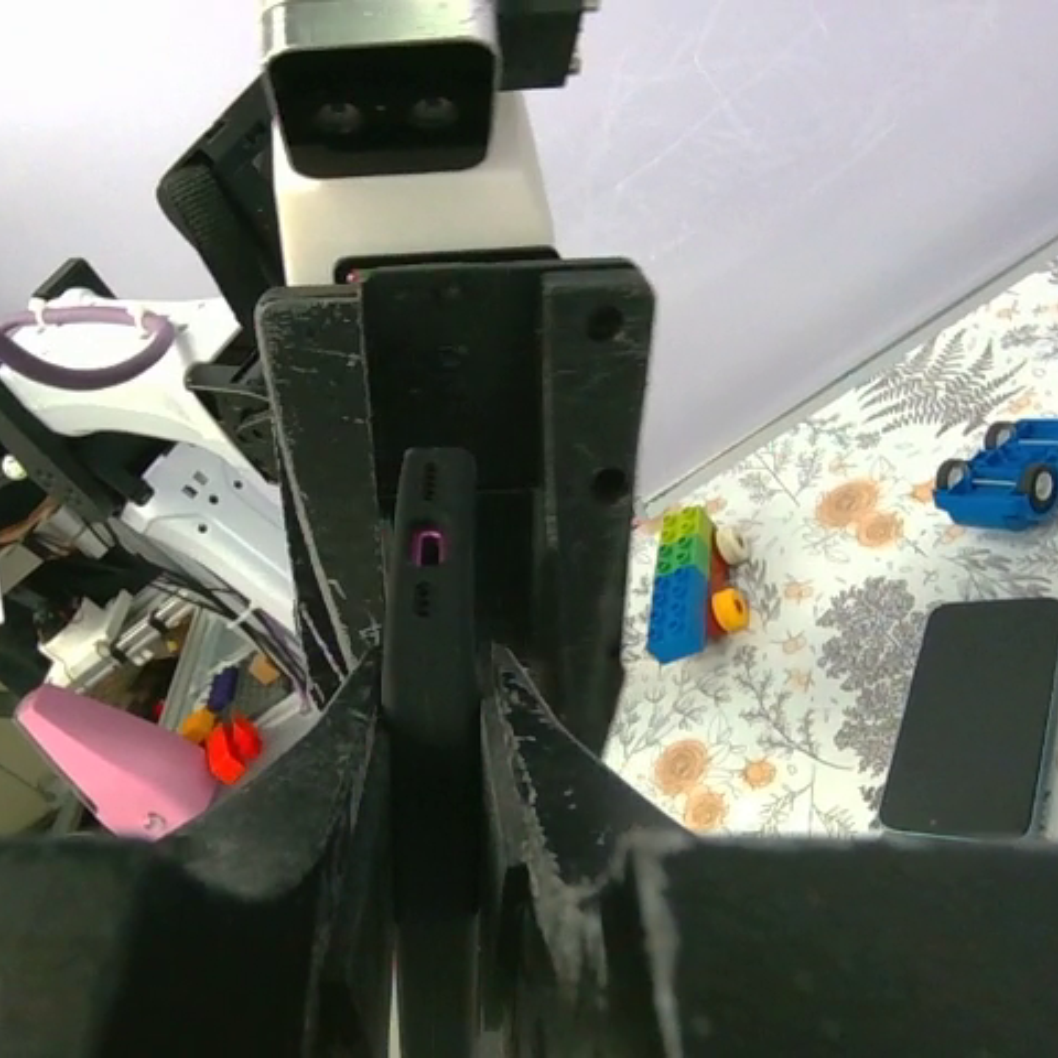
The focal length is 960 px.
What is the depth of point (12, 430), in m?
0.503
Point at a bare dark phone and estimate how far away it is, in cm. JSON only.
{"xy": [979, 710], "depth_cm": 48.1}
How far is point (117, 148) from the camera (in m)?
0.743
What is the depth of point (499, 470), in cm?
20.1
